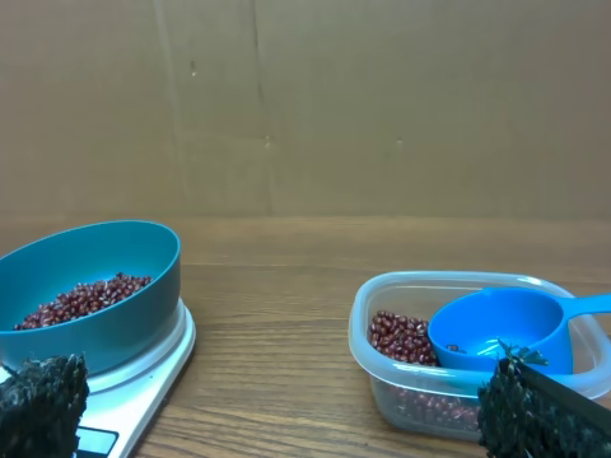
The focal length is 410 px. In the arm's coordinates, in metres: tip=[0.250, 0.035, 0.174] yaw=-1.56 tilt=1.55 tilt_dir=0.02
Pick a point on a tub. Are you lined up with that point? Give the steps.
Tub: pixel (402, 374)
Where the gripper would land if lowered straight down: below the picture
Error right in the picture ≈ 0.057 m
Error up in the picture ≈ 0.113 m
Picture right, in the arm's axes = (cos(yaw), sin(yaw)) = (cos(-1.56), sin(-1.56)) = (0.011, -1.000)
Picture up, in the arm's axes = (-sin(yaw), cos(yaw)) = (1.000, 0.011)
Move = error right · picture right + error up · picture up = 0.057 · (0.011, -1.000) + 0.113 · (1.000, 0.011) = (0.114, -0.056) m
Goal = tip + move = (0.250, 0.035) + (0.114, -0.056) = (0.364, -0.021) m
Length of the move = √(0.114² + (-0.056)²) = 0.127 m
Lined up (within 0.02 m)? 0.127 ≥ 0.02, so no
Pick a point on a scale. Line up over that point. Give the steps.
Scale: pixel (147, 381)
Where the gripper would land if lowered straight down: below the picture
Error right in the picture ≈ -0.126 m
Error up in the picture ≈ 0.166 m
Picture right, in the arm's axes = (cos(yaw), sin(yaw)) = (cos(-1.56), sin(-1.56)) = (0.011, -1.000)
Picture up, in the arm's axes = (-sin(yaw), cos(yaw)) = (1.000, 0.011)
Move = error right · picture right + error up · picture up = -0.126 · (0.011, -1.000) + 0.166 · (1.000, 0.011) = (0.165, 0.128) m
Goal = tip + move = (0.250, 0.035) + (0.165, 0.128) = (0.415, 0.163) m
Length of the move = √(0.165² + 0.128²) = 0.209 m
Lined up before moving (within 0.02 m)? 0.209 ≥ 0.02, so no
